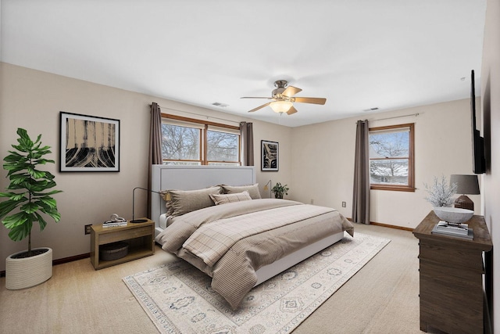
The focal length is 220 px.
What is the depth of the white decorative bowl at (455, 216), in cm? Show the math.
Opposite edges: (432, 210), (473, 214)
True size ≈ 32.9 cm
Apparent size = √((473 - 432)² + (214 - 210)²) = 41 px
Depth = focal length · true size / apparent size = 220 · 32.9 / 41 = 176.5 cm
